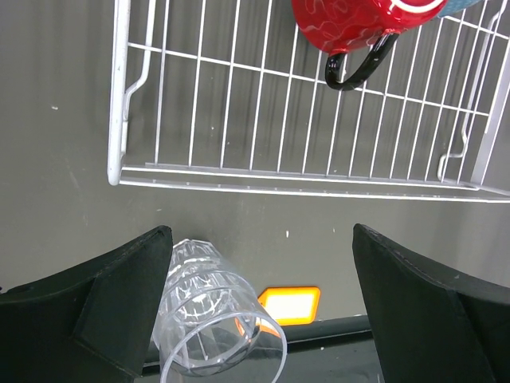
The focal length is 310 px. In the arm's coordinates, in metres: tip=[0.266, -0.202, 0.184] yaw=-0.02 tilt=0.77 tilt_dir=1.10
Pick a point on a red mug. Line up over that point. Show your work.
Red mug: at (340, 27)
Where the gripper would land: (196, 180)
Gap right in the picture: about 0.095 m
Gap up in the picture: about 0.123 m
Picture right, in the arm's axes = (cos(yaw), sin(yaw)) = (cos(-0.02), sin(-0.02)) = (1.000, -0.020)
Picture up, in the arm's axes = (-sin(yaw), cos(yaw)) = (0.020, 1.000)
Move = gap right * picture right + gap up * picture up = 0.095 * (1.000, -0.020) + 0.123 * (0.020, 1.000) = (0.097, 0.121) m
Goal = tip + move = (0.266, -0.202) + (0.097, 0.121) = (0.363, -0.081) m
Distance to move = sqrt(0.097^2 + 0.121^2) = 0.155 m
Already lined up (within 0.02 m)? 0.155 >= 0.02, so no
